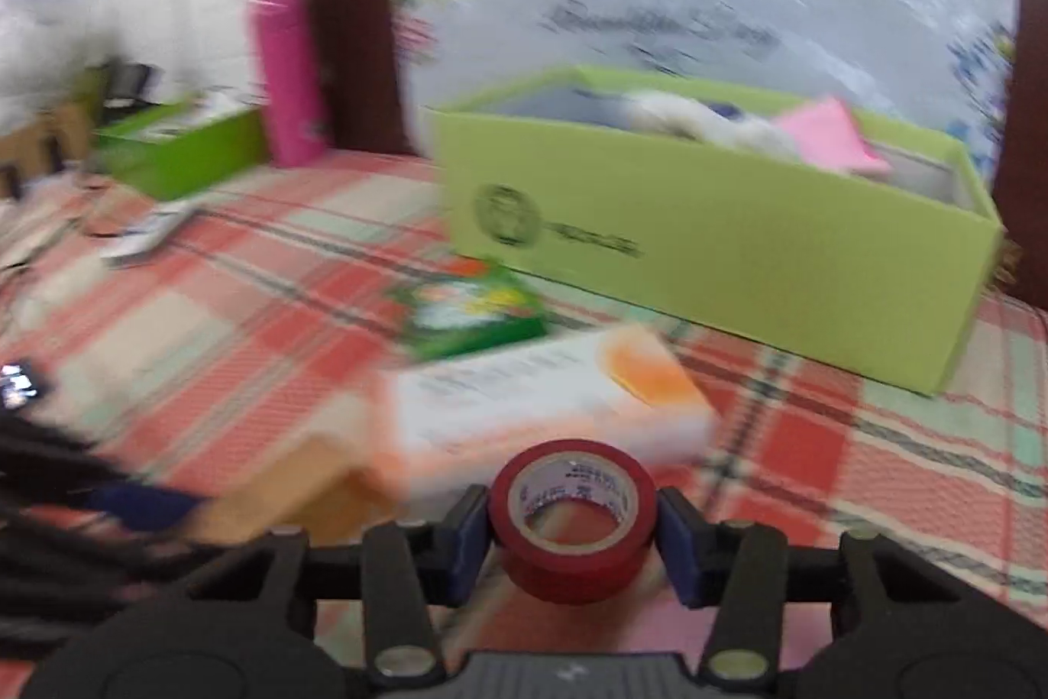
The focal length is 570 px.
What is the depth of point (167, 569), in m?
0.10
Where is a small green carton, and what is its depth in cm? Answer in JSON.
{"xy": [855, 273], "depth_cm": 21.0}
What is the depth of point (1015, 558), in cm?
15.6
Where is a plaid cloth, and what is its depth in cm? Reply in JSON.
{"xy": [1033, 480], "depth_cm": 18.1}
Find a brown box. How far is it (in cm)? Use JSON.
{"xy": [316, 487], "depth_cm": 16.3}
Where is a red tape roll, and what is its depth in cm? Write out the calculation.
Pixel: (596, 474)
Opposite edges: (490, 521), (655, 521)
Size in pixels = 655 − 490 = 165 px
Real size ≈ 3.7 cm
Depth = focal length × real size / size in pixels = 570 × 3.7 / 165 = 12.8 cm
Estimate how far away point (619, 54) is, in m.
0.36
